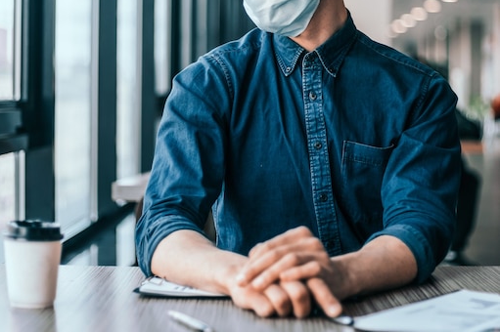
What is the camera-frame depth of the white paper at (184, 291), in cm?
116.8
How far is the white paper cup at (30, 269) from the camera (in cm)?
109.1
